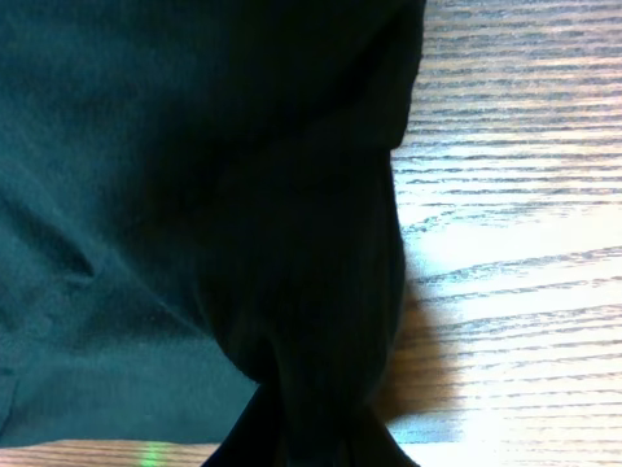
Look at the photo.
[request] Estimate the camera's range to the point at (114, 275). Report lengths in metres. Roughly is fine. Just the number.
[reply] 0.12
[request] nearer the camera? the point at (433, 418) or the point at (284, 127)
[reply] point at (284, 127)
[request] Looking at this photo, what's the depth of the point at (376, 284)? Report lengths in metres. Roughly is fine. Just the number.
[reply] 0.11
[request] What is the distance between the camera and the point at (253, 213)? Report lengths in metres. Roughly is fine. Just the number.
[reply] 0.11
